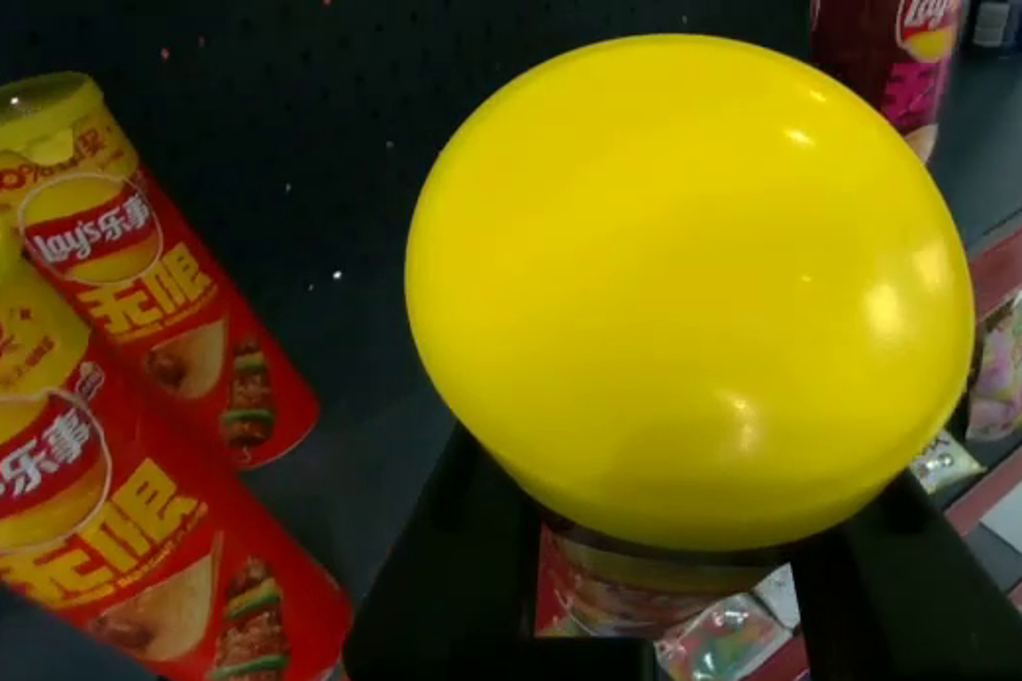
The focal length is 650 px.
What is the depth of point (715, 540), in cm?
6.9
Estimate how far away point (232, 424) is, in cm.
34.1
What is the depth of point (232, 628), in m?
0.22
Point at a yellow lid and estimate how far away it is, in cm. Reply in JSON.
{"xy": [687, 295], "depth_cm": 6.9}
